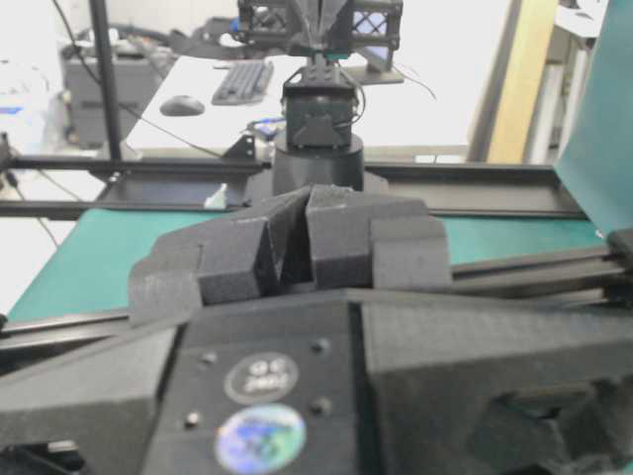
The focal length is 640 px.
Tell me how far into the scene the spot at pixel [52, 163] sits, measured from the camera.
about 0.820 m
